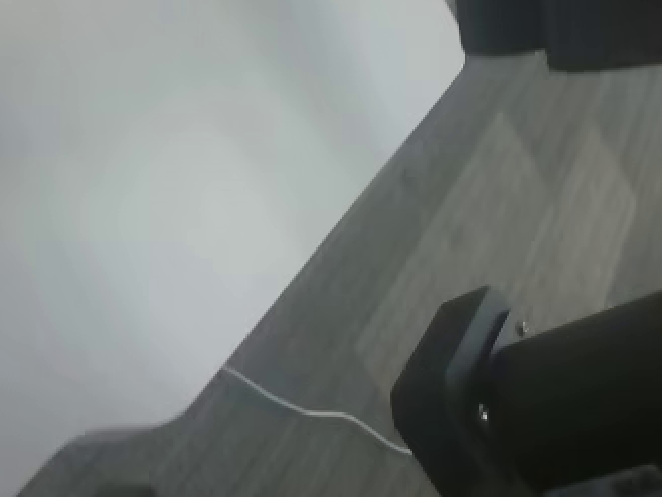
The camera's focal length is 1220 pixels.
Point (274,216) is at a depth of 17.0 inches.
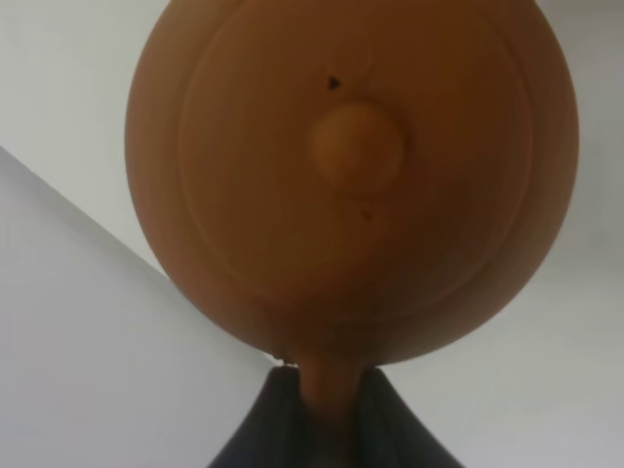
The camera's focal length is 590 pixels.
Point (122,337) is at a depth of 13.3 inches.
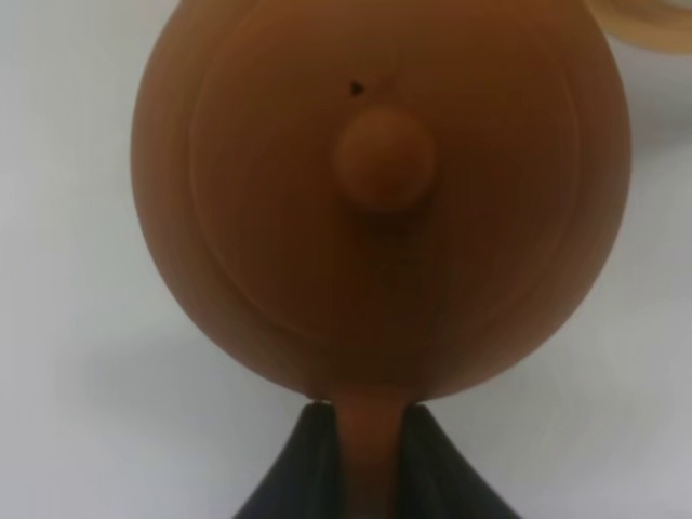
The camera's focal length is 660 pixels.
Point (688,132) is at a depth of 6.2 inches.
